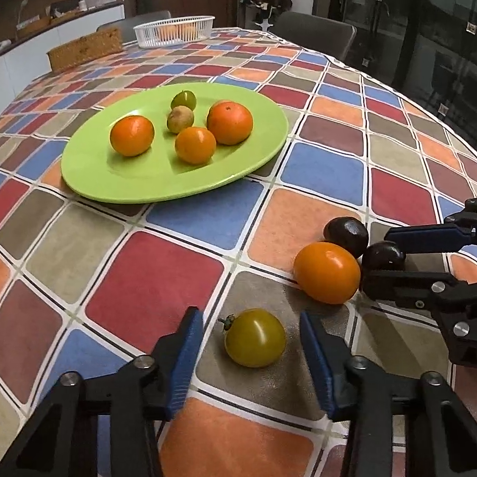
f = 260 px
(1) How wide does the yellow-green fruit at (254,336) measure? I need it in cm.
Solution: 2.7
(2) How much distance separates the camera from the white basket? I need it in cm.
Solution: 53.4
(3) Work out how far the yellow-green fruit at (254,336) is from the camera's viewpoint. I need it in cm.
Solution: 10.7
(4) In terms of distance to the camera, which is greater: the wicker box at (97,48) or the green plate?
Solution: wicker box
